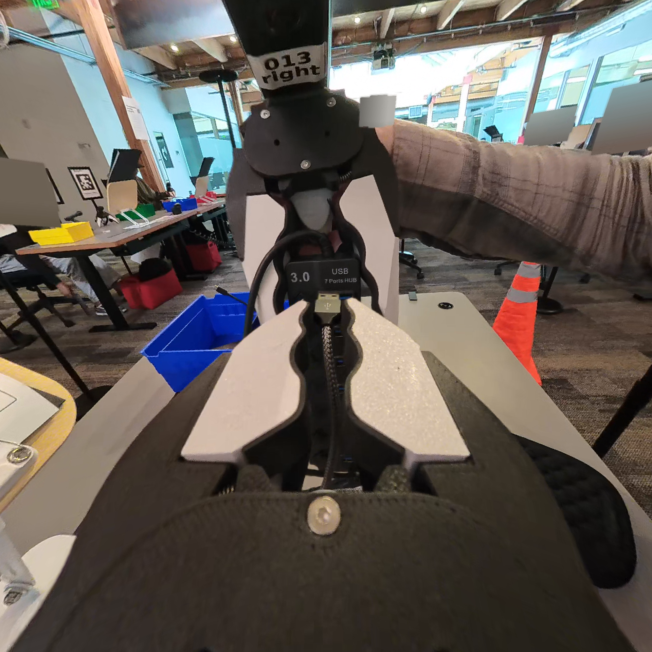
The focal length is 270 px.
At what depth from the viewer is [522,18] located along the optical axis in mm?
4730

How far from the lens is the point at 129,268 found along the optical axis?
10.527ft

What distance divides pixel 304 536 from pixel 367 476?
243 millimetres

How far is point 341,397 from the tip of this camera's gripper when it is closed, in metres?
0.049

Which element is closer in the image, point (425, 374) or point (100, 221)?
point (425, 374)

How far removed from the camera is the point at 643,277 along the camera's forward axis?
0.881 feet

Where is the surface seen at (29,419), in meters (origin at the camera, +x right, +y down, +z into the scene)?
(-0.239, 0.076, 0.220)

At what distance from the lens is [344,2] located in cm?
293.4

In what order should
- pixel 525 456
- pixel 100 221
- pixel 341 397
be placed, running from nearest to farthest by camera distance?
pixel 525 456
pixel 341 397
pixel 100 221

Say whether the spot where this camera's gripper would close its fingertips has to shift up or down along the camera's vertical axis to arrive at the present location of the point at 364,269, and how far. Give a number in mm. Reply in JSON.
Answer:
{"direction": "up", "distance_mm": 22}

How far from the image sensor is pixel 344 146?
0.160 meters

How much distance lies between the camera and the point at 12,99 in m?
4.793

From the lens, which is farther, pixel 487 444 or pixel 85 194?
pixel 85 194

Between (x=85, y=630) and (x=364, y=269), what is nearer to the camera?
(x=85, y=630)

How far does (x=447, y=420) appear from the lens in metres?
0.070

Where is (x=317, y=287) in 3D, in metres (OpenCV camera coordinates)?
(-0.005, -0.023, 0.165)

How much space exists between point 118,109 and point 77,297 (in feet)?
8.424

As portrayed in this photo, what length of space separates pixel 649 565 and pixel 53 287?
3.778m

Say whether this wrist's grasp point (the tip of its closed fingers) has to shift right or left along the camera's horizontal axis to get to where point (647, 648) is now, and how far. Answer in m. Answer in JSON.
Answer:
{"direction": "right", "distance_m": 0.244}

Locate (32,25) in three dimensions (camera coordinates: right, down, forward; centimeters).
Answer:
(-431.9, -442.4, 402.9)

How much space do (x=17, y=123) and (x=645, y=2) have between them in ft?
34.175

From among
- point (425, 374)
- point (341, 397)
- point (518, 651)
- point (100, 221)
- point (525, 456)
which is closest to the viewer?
point (518, 651)

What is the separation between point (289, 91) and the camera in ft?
0.536

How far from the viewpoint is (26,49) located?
444.8 cm

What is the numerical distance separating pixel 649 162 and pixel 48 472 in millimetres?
774

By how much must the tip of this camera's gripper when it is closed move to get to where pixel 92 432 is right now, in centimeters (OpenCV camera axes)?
(-37.5, 18.1, 29.6)

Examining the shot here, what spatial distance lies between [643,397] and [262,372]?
2.917ft
